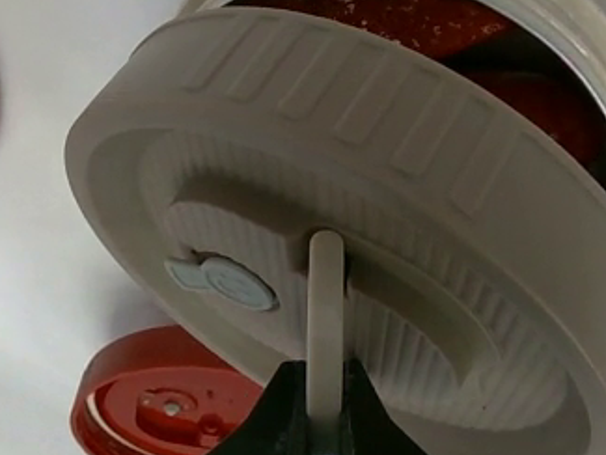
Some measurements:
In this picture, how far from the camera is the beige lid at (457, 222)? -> 9.1 cm
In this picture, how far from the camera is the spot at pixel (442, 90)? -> 9.6 cm
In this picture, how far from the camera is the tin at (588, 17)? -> 13.8 cm
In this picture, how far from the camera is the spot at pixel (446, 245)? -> 9.4 cm
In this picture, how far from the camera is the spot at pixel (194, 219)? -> 12.7 cm
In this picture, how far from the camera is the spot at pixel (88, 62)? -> 23.0 cm
